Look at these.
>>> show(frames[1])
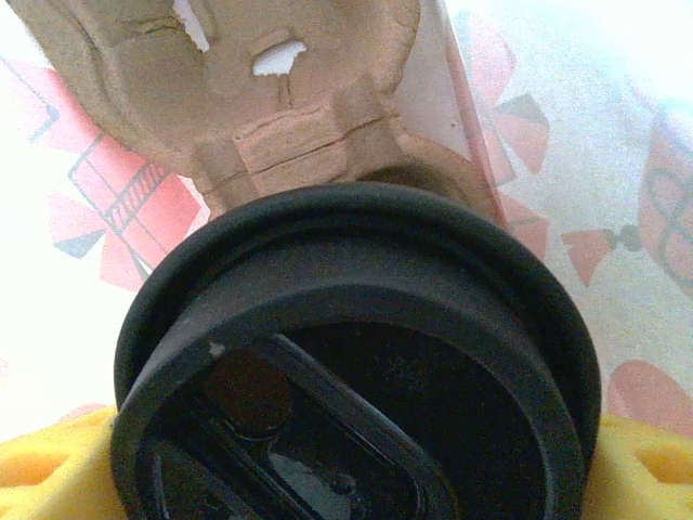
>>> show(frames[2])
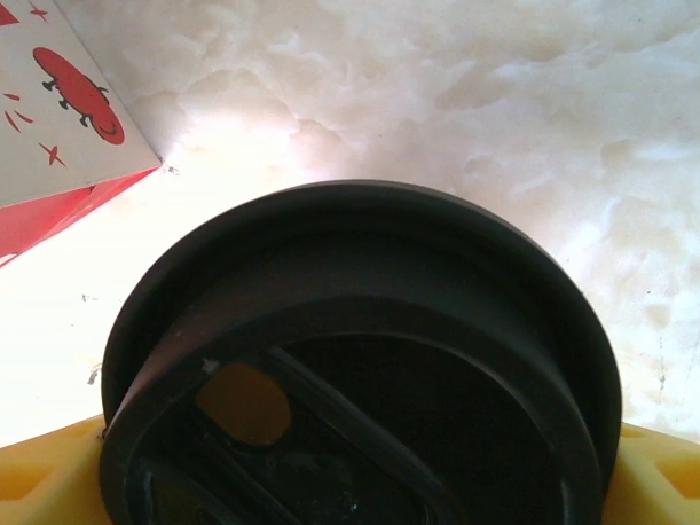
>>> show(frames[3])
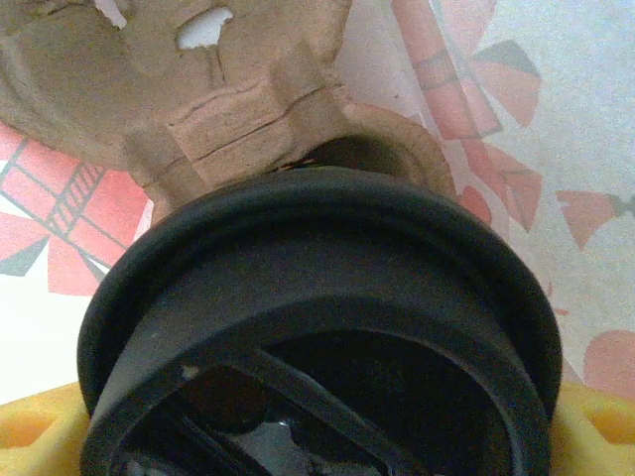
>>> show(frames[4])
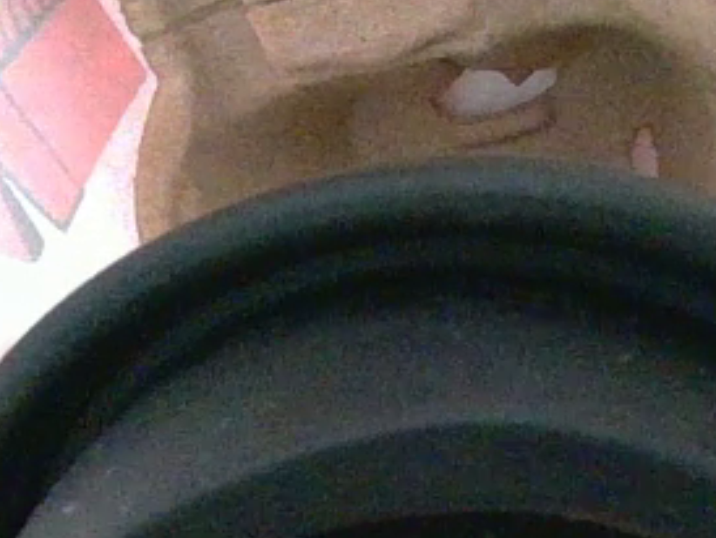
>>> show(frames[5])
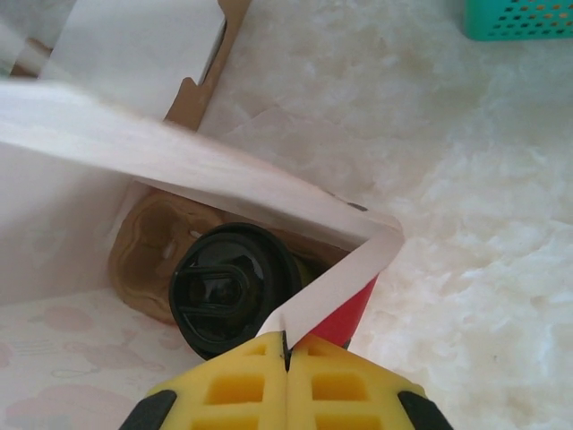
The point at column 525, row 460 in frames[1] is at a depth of 6.8cm.
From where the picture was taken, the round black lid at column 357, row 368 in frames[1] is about 6.6cm away.
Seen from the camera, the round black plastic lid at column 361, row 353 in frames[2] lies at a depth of 6.2cm.
